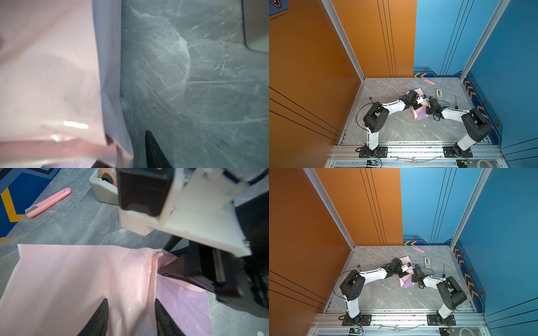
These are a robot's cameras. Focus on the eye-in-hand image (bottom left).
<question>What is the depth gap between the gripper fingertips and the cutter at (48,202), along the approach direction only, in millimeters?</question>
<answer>253 millimeters.</answer>
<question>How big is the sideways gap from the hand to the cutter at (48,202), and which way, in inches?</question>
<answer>9.6 inches to the left.</answer>
